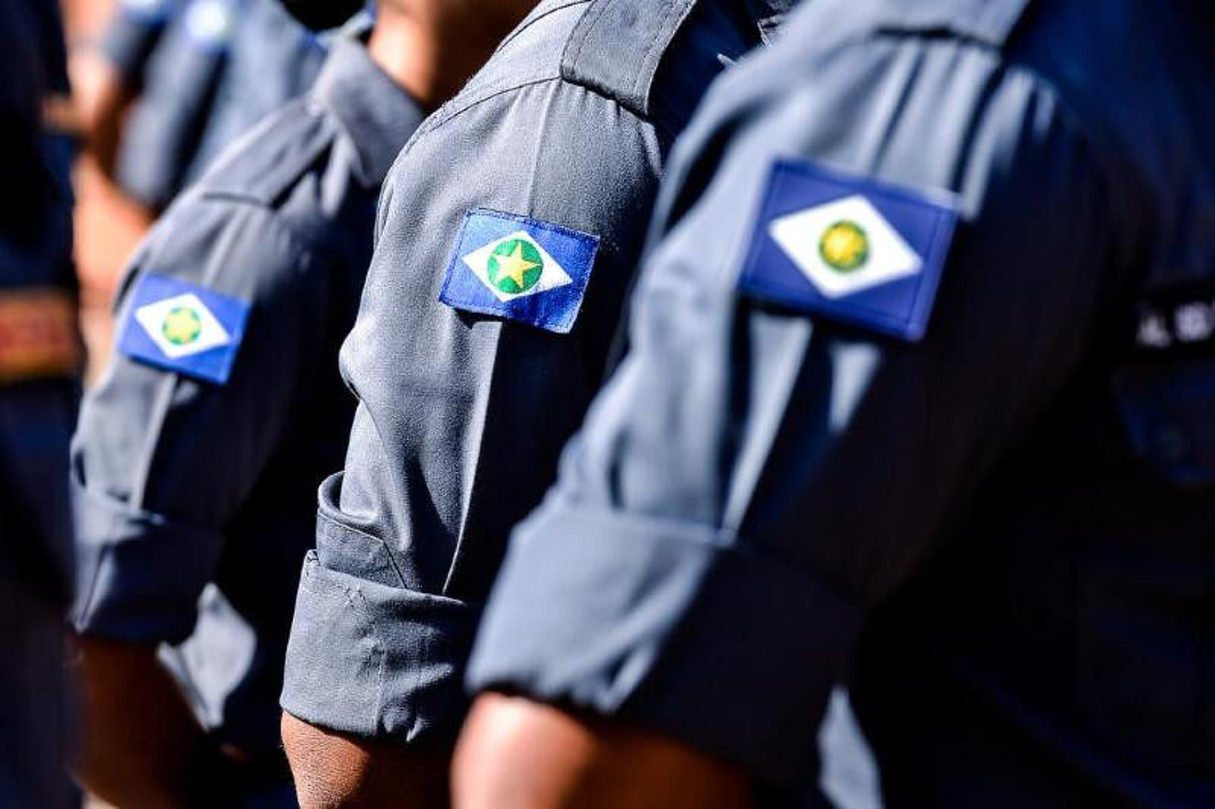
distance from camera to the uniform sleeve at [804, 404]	1107 mm.
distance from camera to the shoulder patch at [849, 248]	1126 mm.
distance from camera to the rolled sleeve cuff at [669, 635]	1114 mm.
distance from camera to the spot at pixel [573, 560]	1127 mm.
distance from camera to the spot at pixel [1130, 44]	1143 mm.
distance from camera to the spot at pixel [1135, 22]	1152 mm.
